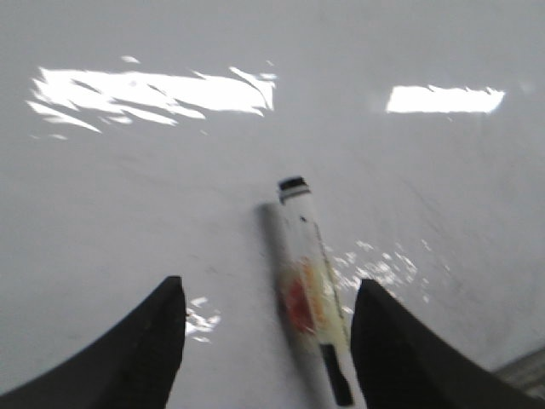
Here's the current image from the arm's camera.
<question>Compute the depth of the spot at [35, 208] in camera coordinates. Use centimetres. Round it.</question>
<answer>around 17 centimetres</answer>
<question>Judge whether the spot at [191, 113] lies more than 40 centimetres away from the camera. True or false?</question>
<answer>false</answer>
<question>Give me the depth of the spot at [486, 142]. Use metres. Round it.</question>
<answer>around 0.33 metres</answer>
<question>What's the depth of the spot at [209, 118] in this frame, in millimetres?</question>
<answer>around 216 millimetres</answer>
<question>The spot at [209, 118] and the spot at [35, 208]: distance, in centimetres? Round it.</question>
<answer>around 9 centimetres</answer>
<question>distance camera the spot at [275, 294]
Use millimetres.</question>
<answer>around 215 millimetres</answer>
